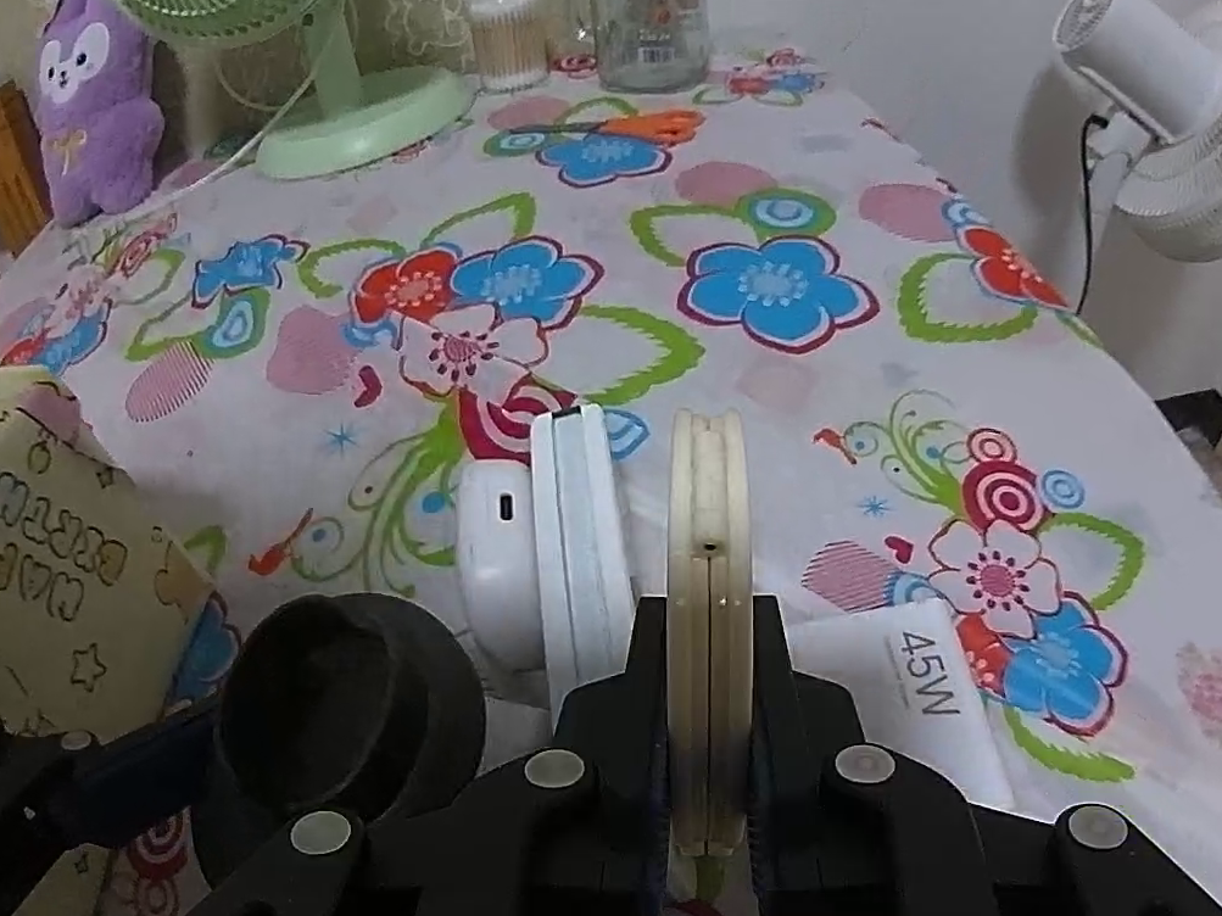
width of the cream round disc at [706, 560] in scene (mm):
10
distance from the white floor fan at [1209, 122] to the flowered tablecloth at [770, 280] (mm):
505
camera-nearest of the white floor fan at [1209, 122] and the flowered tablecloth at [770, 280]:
flowered tablecloth
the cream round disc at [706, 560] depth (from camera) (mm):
90
